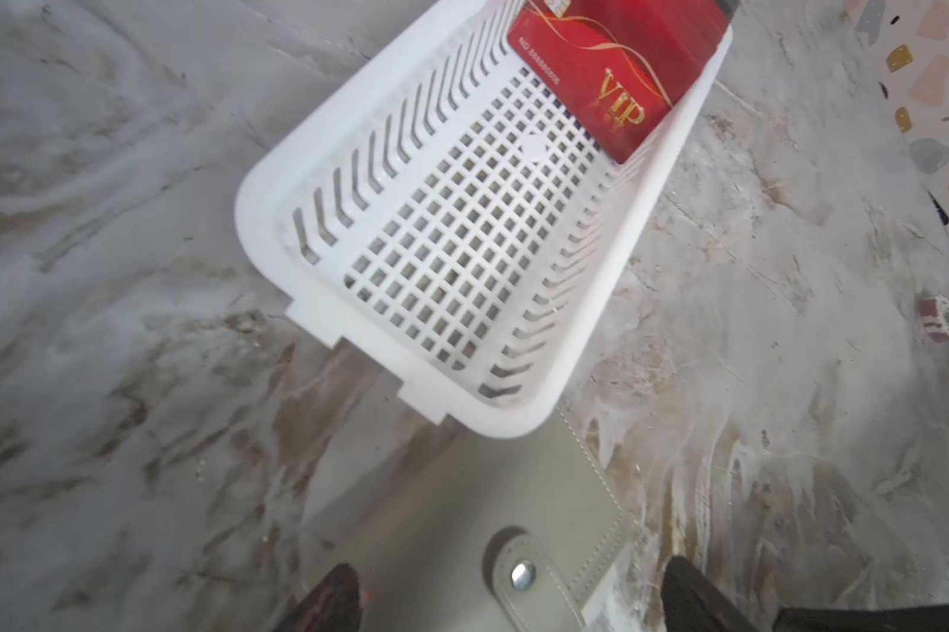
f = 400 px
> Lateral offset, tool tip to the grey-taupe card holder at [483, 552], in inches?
Left 0.4 inches.
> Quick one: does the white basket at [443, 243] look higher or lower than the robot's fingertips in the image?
Higher.
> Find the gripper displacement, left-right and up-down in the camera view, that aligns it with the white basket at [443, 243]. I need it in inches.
Left 1.1 inches; up 2.1 inches.
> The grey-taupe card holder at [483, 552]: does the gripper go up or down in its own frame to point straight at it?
Down.
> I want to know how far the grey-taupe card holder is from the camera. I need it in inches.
5.6 inches.
